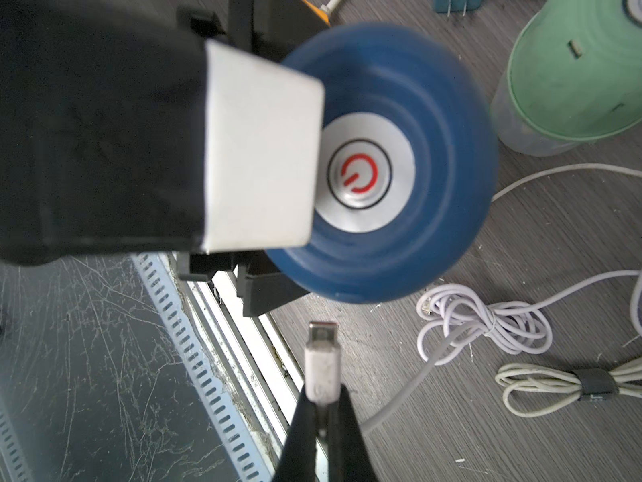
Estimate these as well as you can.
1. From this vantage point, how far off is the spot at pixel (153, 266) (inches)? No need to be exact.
14 inches.
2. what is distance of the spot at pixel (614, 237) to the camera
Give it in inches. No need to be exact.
8 inches.
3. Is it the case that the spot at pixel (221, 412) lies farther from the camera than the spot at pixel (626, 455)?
Yes.
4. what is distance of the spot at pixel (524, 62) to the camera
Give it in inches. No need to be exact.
6 inches.
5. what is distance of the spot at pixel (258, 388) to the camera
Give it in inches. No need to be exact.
12 inches.
